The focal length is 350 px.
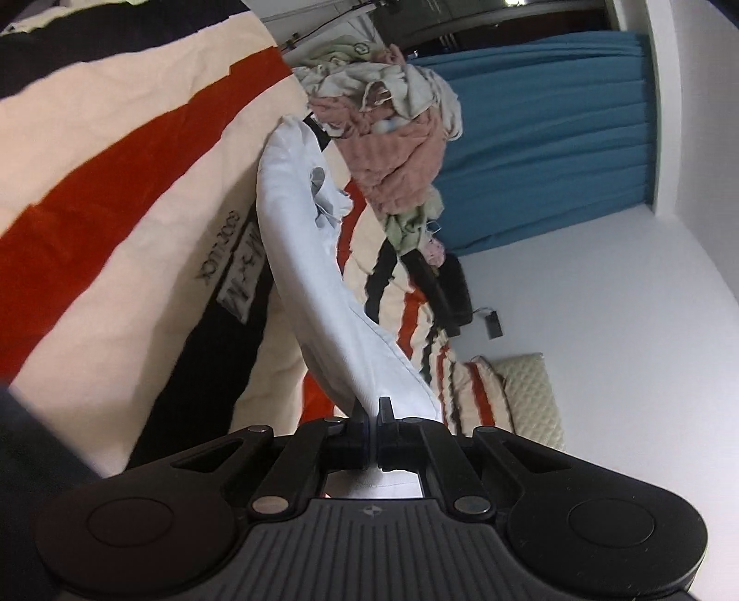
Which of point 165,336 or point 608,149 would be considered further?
point 608,149

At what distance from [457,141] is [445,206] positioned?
47.1cm

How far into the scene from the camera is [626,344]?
1.510 m

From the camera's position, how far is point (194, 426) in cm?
27.0

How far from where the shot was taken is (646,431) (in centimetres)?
122.7

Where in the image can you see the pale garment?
[314,278]

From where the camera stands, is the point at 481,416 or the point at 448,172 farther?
the point at 448,172

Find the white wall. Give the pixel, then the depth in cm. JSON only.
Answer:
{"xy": [624, 301], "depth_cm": 164.1}

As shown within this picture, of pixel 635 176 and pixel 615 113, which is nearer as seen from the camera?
pixel 615 113

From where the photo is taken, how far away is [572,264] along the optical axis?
196.2cm

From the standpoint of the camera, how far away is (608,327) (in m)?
1.615

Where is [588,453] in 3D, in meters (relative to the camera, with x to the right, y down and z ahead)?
(1.048, 0.643, 1.331)

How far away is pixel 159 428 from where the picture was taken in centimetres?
23.5

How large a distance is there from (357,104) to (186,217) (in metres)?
1.166

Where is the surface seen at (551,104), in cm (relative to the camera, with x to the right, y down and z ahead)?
(102.4, -124.2, 147.6)

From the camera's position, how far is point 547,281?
198.2 cm

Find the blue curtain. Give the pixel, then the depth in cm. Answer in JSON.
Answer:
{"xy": [554, 139], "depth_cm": 165.7}

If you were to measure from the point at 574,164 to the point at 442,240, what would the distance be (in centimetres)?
109.7

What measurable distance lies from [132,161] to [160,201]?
2.19 inches

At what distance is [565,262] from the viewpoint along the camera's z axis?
1996mm
